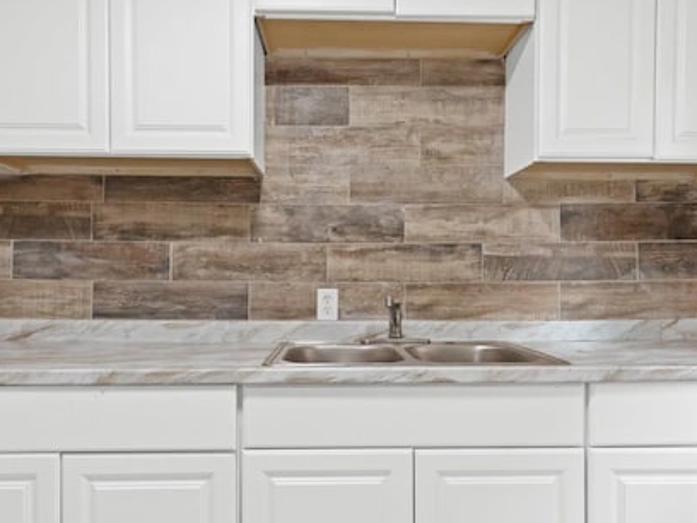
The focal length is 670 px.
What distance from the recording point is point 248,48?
73.6 inches

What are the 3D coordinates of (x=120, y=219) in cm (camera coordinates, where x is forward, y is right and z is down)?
(222, -76, -14)

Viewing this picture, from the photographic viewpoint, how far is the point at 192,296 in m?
2.22

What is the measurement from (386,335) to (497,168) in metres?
0.68

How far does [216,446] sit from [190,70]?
39.6 inches

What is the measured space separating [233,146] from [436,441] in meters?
0.96

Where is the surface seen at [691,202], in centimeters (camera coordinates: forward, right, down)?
(231, 116, -20)

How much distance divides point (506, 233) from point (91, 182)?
1.39 metres

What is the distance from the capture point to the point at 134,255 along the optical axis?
2.22 metres

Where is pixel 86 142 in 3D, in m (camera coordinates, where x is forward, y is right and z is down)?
(1.86, -0.73, -0.33)

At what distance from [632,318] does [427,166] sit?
0.86 metres

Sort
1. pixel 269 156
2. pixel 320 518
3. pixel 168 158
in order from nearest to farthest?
1. pixel 320 518
2. pixel 168 158
3. pixel 269 156

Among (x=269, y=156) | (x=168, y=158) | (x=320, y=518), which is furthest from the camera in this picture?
(x=269, y=156)

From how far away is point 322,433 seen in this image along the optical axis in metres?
1.58

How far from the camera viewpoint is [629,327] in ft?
7.47

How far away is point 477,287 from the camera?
2271 millimetres

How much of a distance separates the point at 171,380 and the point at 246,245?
763 mm

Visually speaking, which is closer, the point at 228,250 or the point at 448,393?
the point at 448,393

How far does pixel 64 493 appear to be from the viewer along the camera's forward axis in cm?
154

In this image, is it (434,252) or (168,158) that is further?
(434,252)

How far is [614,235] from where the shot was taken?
229cm

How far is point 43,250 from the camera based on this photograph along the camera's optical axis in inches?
86.8

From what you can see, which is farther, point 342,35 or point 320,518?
point 342,35
